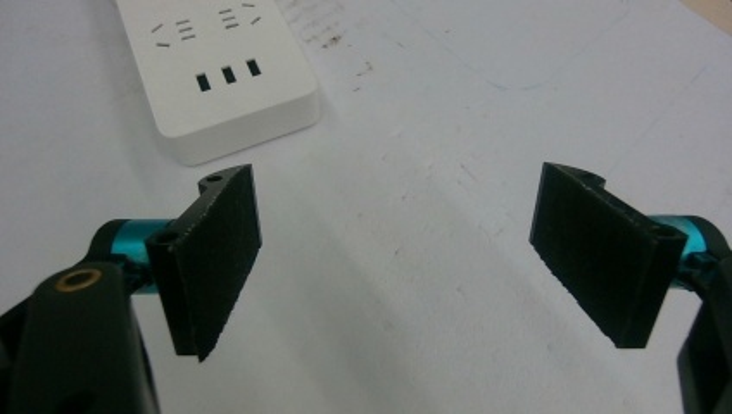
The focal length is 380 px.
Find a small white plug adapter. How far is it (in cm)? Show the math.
Location: (230, 81)
Edges: (144, 86), (293, 37)
Span in the image = √((293 - 144)² + (86 - 37)²) = 157 px
Real span ≈ 8.5 cm
Depth = focal length · real span / span in the image = 380 · 8.5 / 157 = 20.6 cm
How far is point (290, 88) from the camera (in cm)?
20.3
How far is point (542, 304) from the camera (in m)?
0.199
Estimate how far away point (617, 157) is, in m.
0.242
